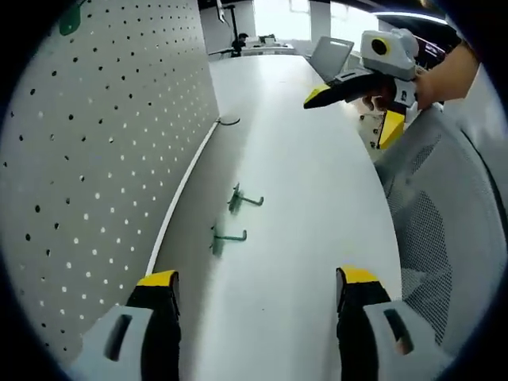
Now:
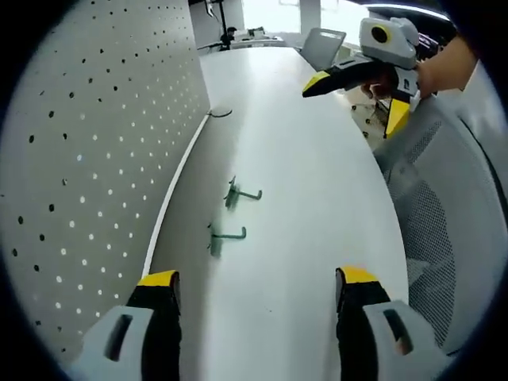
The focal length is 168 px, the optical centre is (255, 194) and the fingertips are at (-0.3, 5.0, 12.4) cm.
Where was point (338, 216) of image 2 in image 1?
[336, 223]
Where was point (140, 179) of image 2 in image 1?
[150, 181]
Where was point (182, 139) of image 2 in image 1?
[190, 145]
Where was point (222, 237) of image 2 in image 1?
[224, 238]
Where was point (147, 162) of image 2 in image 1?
[157, 166]
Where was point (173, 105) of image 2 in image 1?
[183, 113]
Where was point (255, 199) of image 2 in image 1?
[257, 205]
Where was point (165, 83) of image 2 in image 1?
[176, 92]
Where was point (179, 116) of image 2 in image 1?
[189, 123]
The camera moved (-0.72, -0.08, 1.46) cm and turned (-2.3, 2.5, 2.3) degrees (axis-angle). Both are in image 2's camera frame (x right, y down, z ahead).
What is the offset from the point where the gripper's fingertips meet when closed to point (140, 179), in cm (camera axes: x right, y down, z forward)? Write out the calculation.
In image 1: (150, 181)
Lens distortion: too large to triangulate
Estimated depth ≈ 16.9 cm
Right of the camera ≈ -14.1 cm
Down from the camera ≈ -1.7 cm
From the fingertips = (right, down, depth) - fingertips = (-14.1, -1.7, 16.9) - (-0.3, 5.0, 12.4) = (-13.8, -6.7, 4.5) cm
If I closed now, would that point be between the fingertips? no
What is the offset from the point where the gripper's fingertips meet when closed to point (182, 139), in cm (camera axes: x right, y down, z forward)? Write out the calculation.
In image 1: (190, 145)
Lens distortion: too large to triangulate
Estimated depth ≈ 26.4 cm
Right of the camera ≈ -13.0 cm
Down from the camera ≈ -9.6 cm
From the fingertips = (right, down, depth) - fingertips = (-13.0, -9.6, 26.4) - (-0.3, 5.0, 12.4) = (-12.7, -14.6, 14.0) cm
If I closed now, would that point be between the fingertips? no
